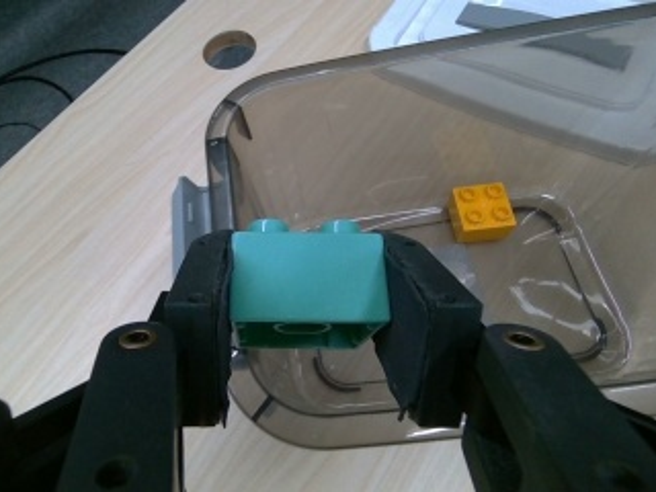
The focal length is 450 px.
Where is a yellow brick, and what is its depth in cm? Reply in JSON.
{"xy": [480, 206], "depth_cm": 28.2}
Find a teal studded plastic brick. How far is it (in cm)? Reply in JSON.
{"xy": [308, 302], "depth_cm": 9.3}
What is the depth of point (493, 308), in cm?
27.5
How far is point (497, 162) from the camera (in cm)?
27.7
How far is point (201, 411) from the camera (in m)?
0.08
